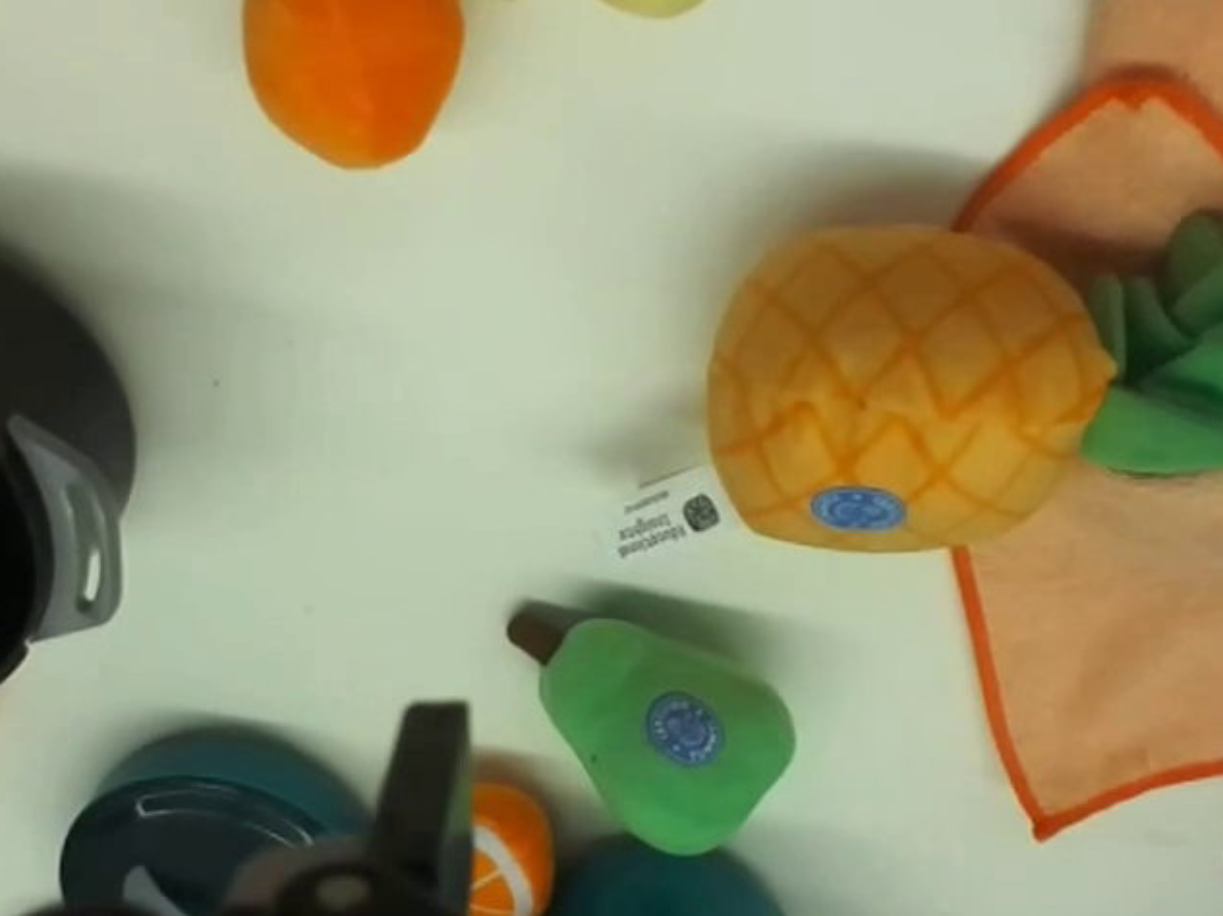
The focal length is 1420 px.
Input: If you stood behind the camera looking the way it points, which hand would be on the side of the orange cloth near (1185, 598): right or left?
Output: Right
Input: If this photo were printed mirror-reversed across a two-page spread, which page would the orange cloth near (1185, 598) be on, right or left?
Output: Left
